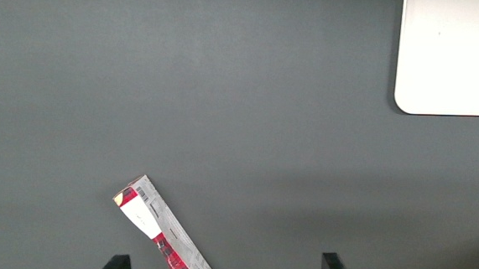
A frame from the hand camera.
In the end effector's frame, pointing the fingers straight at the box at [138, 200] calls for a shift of 167 mm left and 92 mm down.
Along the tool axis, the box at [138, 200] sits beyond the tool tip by 366 mm.
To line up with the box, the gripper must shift left.
